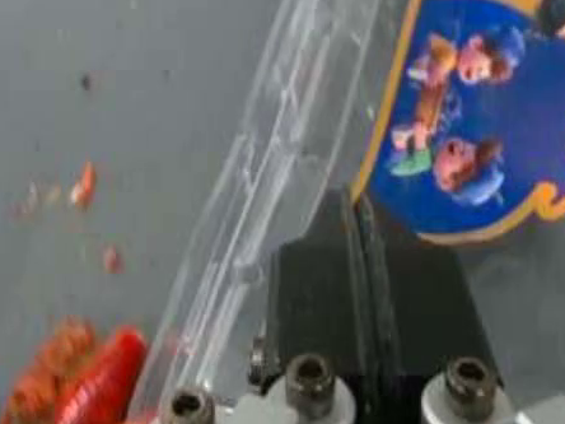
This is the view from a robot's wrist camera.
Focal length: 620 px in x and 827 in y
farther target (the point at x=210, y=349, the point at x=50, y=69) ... The point at x=50, y=69
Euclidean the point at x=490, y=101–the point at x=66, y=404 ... 0.127 m
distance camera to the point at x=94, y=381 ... 0.153 m
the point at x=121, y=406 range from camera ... 0.156 m
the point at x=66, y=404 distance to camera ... 0.152 m
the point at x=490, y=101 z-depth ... 0.172 m
